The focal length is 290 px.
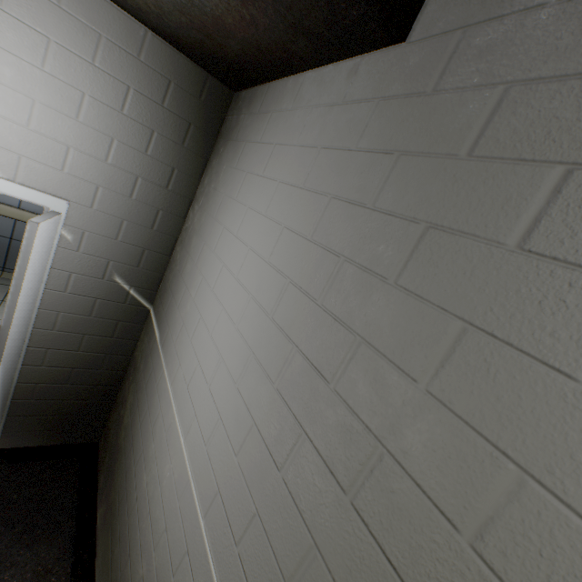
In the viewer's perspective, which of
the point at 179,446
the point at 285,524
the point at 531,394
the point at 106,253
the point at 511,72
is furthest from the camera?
the point at 106,253

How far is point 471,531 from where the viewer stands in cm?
51

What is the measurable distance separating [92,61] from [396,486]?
2515 mm

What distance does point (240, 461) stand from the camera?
106cm

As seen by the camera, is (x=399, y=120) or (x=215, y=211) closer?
(x=399, y=120)

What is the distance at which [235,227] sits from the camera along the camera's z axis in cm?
157

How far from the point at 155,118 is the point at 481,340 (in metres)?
2.30

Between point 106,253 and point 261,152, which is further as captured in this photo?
point 106,253

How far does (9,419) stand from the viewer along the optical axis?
2352 millimetres

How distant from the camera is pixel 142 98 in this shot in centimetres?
190

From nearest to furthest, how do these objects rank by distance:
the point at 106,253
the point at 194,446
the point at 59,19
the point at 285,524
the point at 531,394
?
1. the point at 531,394
2. the point at 285,524
3. the point at 194,446
4. the point at 59,19
5. the point at 106,253

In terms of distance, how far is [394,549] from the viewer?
23.5 inches

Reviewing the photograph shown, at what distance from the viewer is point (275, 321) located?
1099mm

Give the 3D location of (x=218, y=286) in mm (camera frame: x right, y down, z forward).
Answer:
(-388, -22, 1562)

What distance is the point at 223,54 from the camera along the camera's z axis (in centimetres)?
162

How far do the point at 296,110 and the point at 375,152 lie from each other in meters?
0.65

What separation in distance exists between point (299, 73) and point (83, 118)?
1389 mm

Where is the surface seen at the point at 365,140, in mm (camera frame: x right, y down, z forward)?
(243, -493, 954)

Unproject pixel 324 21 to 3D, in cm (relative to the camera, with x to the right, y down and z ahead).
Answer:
(11, -93, 100)

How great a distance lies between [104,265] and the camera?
2.21 metres

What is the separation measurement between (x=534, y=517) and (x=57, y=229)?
2.58 metres

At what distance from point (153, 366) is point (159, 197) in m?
1.26

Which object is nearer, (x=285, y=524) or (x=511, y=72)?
(x=511, y=72)
